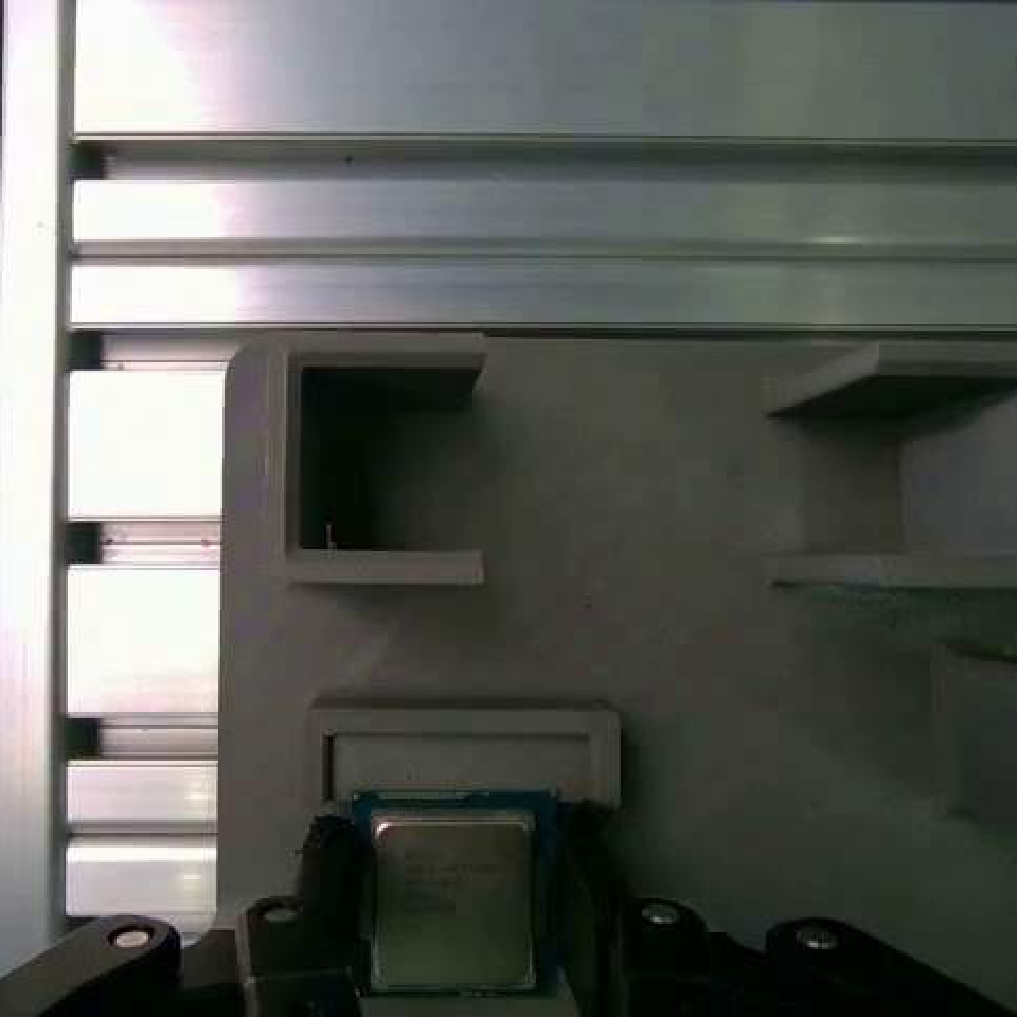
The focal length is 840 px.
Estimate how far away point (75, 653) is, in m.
0.173
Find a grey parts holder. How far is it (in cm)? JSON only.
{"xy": [943, 445], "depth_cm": 15.3}
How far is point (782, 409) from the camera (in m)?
0.162
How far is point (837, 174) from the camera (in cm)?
17.8
